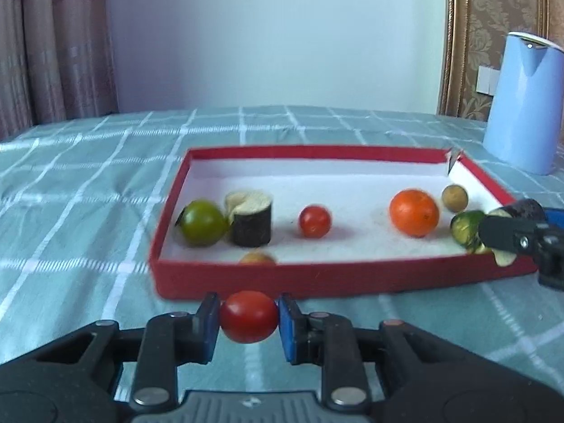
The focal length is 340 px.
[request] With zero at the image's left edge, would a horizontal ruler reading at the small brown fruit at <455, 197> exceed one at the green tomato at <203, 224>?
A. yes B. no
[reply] A.
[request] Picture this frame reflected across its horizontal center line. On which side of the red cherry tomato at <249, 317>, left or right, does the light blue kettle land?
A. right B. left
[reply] A.
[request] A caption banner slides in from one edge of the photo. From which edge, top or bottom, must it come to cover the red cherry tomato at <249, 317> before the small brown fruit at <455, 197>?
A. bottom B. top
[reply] A.
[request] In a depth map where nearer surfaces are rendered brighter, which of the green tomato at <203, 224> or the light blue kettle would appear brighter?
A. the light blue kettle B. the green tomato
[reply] B.
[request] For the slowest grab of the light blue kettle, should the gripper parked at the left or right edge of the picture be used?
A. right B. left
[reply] B.
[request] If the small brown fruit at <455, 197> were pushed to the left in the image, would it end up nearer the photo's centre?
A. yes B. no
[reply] A.
